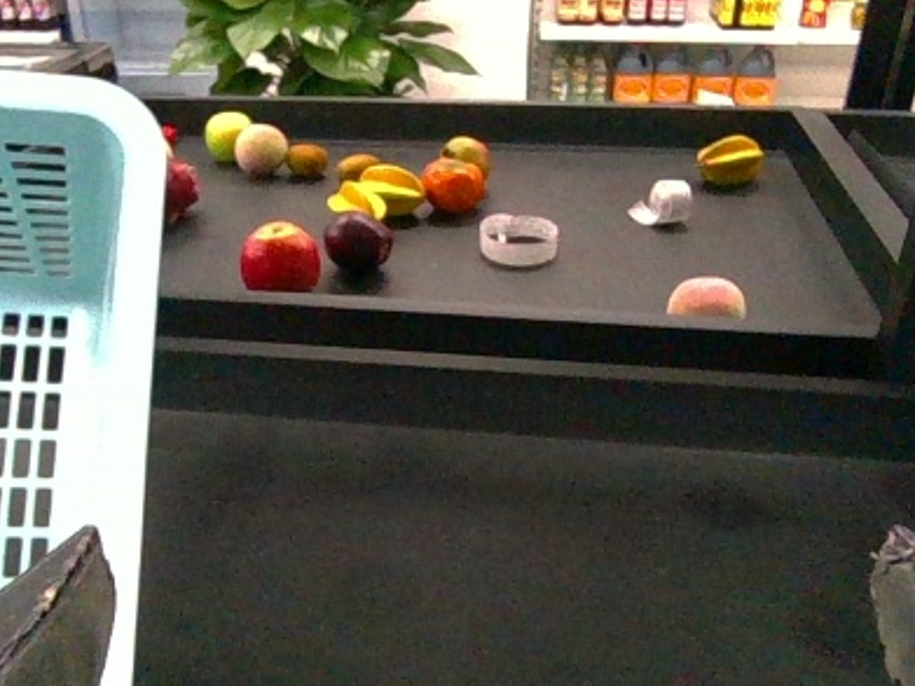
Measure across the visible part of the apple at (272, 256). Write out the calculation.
Physical span: about 8.9 cm
Edges: (242, 256), (319, 256)
Span in the image = 319 - 242 = 77 px
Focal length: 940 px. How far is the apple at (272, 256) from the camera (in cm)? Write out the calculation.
Distance from the camera = focal length * physical span / span in the image = 940 * 8.9 / 77 = 108.6 cm
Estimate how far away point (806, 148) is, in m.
1.356
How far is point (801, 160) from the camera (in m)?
1.374
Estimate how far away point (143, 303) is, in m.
0.345
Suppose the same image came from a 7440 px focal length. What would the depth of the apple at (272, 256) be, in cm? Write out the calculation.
Distance from the camera = focal length * physical span / span in the image = 7440 * 8.9 / 77 = 859.9 cm
